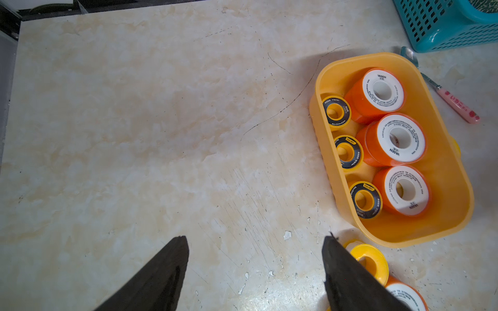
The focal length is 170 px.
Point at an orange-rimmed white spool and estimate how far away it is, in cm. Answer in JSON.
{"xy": [374, 97], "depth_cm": 25.7}
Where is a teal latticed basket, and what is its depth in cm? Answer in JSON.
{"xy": [443, 24], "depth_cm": 27.8}
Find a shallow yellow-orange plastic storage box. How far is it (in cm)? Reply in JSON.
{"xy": [393, 230], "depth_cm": 24.1}
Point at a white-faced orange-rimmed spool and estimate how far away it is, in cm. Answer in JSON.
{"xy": [402, 290], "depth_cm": 22.9}
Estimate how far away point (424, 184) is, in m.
0.257
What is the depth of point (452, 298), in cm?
24.9
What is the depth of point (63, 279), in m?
0.248
